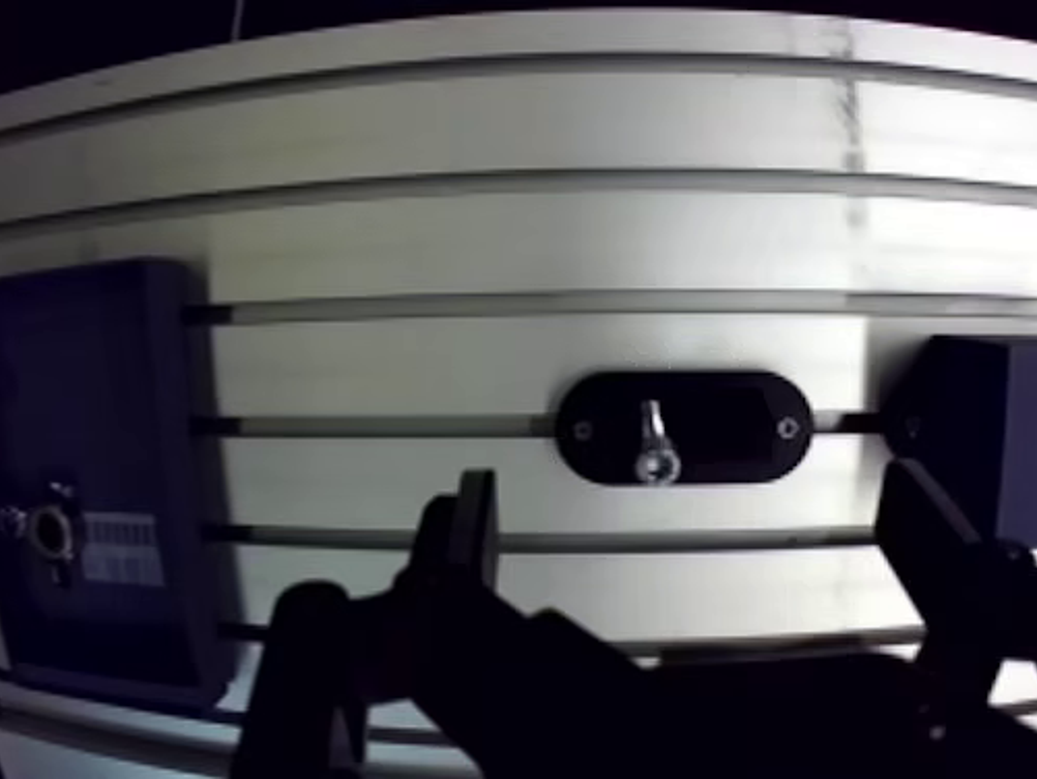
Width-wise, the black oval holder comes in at 4.5 cm.
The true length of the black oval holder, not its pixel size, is 10.6 cm.
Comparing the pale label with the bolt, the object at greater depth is the pale label.
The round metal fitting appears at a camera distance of 33.8 cm.
